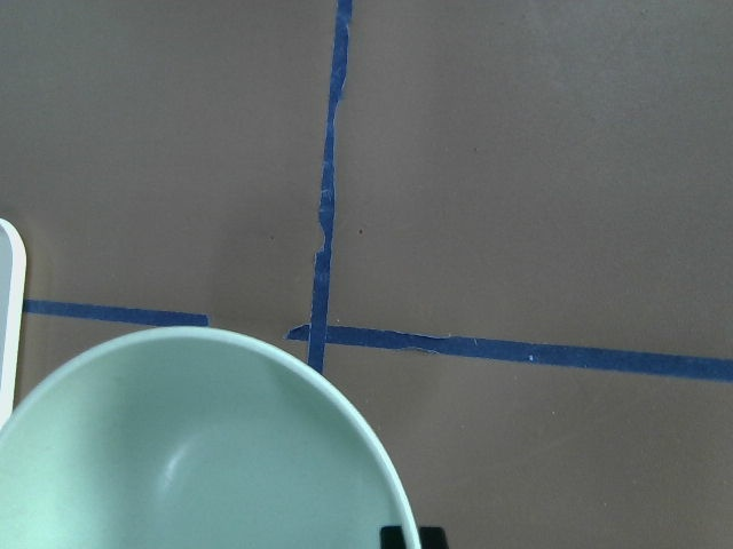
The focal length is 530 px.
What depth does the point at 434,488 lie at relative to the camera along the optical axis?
268 millimetres

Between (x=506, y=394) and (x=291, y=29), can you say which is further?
(x=291, y=29)

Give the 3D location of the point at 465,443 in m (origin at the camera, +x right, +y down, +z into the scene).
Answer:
(0.049, 0.085, 0.264)

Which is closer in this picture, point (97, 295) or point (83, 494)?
point (83, 494)

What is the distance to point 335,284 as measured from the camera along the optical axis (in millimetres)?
293

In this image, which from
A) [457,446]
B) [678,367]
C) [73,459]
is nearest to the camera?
[73,459]

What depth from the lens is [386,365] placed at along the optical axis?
0.920 ft

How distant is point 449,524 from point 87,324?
0.845 feet

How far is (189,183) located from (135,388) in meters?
0.178

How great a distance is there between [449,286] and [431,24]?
0.466 ft

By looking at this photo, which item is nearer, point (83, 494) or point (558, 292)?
point (83, 494)

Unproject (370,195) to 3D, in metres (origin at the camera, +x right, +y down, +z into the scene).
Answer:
(0.001, -0.043, 0.290)

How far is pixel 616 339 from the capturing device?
0.246m

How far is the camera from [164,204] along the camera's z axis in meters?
0.335

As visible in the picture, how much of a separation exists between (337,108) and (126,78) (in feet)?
0.515

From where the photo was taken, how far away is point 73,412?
0.179 m

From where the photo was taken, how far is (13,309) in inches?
14.44

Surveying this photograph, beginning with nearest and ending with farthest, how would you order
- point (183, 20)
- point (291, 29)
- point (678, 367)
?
point (678, 367), point (291, 29), point (183, 20)

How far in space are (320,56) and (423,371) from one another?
18.8cm

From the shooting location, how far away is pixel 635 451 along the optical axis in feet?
0.788

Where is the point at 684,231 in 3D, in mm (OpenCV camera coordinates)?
(144, -19, 240)

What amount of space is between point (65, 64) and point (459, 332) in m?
0.330

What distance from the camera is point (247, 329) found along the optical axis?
1.014ft
